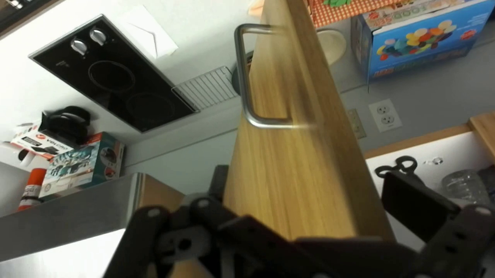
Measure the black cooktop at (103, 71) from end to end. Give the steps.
Physical size ≈ 47.0 cm
Endpoints: (66, 35), (158, 126)
Size in pixels = √((158 - 66)² + (126 - 35)²) = 129 px
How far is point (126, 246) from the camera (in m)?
0.091
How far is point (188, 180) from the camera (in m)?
1.124
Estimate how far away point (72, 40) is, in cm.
83.4
